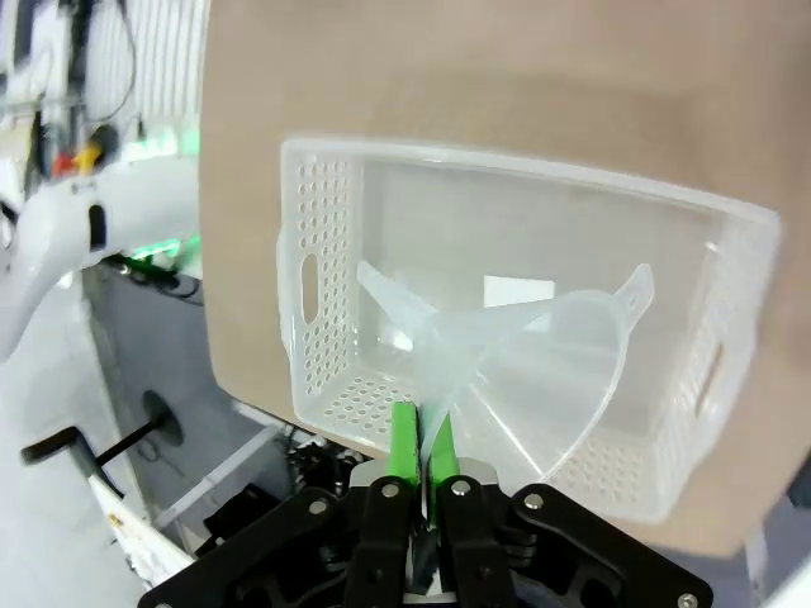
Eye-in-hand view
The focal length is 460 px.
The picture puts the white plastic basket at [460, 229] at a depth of 12.7 inches.
